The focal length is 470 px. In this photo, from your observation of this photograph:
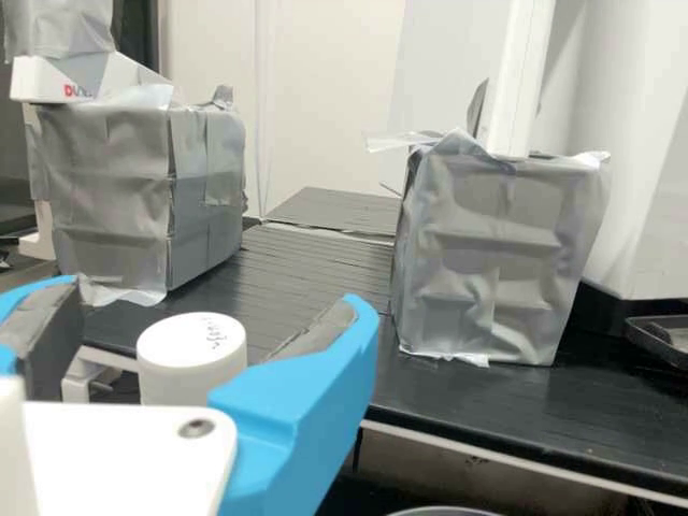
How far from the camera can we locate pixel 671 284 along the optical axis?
265 millimetres

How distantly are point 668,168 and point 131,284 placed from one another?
0.31 metres

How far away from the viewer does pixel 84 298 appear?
307 mm

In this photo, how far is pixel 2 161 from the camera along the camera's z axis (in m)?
0.36

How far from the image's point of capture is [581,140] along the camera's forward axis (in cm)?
28.4

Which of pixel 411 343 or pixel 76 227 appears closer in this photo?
pixel 411 343

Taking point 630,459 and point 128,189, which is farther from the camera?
point 128,189

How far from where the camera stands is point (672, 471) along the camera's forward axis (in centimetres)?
19.2

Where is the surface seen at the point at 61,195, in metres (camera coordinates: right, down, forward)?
(-0.178, -0.039, 0.295)

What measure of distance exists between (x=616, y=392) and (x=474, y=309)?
0.08 metres

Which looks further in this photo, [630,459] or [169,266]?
[169,266]

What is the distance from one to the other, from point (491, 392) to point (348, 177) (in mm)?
760

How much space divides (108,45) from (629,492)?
371 millimetres

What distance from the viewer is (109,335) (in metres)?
0.25

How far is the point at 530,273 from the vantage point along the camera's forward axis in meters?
0.25

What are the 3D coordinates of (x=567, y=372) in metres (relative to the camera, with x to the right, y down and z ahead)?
(0.121, 0.064, 0.263)

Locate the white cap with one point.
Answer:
(189, 348)

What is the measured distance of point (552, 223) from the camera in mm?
240
